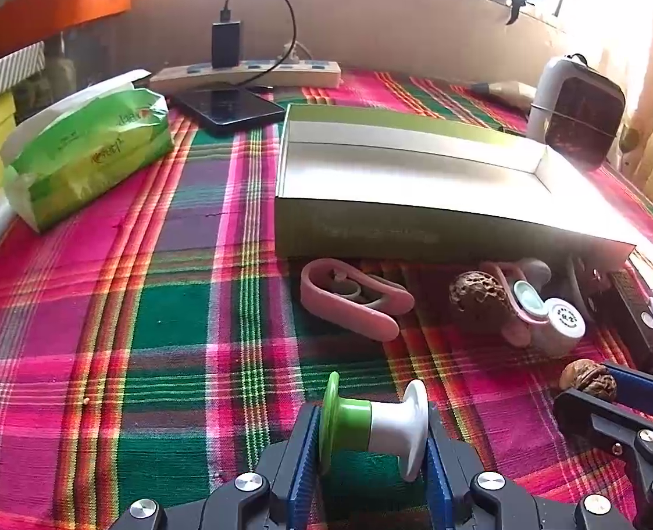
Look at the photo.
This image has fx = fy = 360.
### Estimate the distance between the camera and the surface at (282, 344). (in mm)
Approx. 148 millimeters

### I'm trying to figure out if the surface at (202, 126) or the walnut at (589, 382) is closer to the camera. Which?
The walnut at (589, 382)

### please estimate depth for the green-and-white spool at (375, 425)
(in mm)
Approx. 96 millimeters

### The plaid cloth at (182, 334) is how far from the camera (mm)?
Approx. 147 millimeters

### Determine whether the surface at (641, 144) or the surface at (184, 279) is closer to the camera.
The surface at (184, 279)

### Estimate the distance between the camera and the surface at (364, 38). (in mm)
Approx. 537 millimeters

